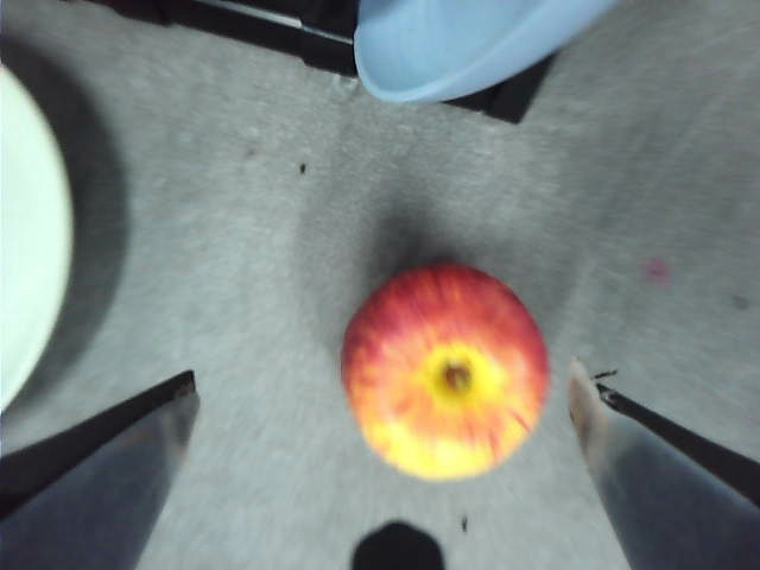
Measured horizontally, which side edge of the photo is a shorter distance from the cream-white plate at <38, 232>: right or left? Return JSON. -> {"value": "left"}
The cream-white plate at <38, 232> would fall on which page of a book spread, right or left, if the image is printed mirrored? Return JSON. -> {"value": "right"}
